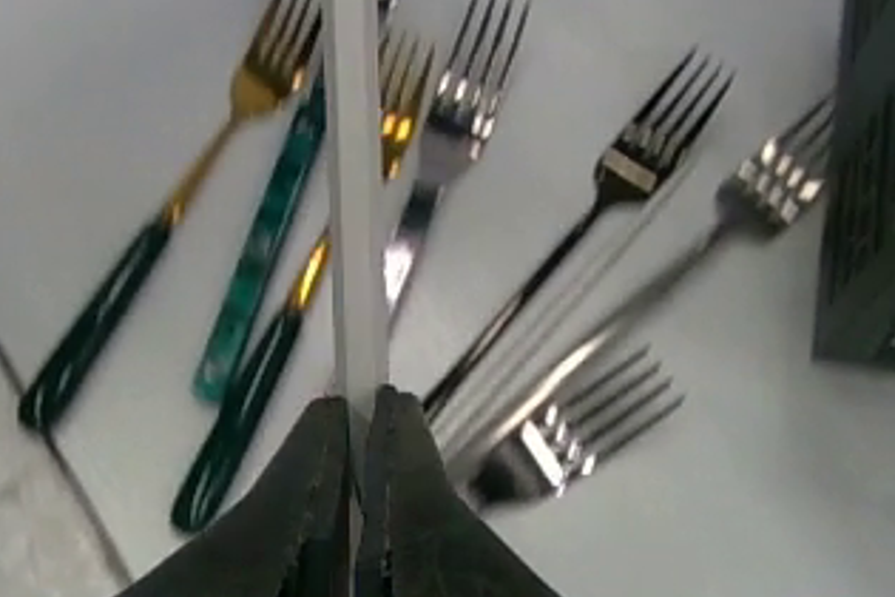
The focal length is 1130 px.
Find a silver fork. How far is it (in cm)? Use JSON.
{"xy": [612, 399], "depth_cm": 37.4}
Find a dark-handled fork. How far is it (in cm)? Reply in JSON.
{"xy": [649, 149], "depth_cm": 39.7}
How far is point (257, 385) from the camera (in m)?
0.371
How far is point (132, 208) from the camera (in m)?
0.403
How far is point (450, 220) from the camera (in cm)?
39.7
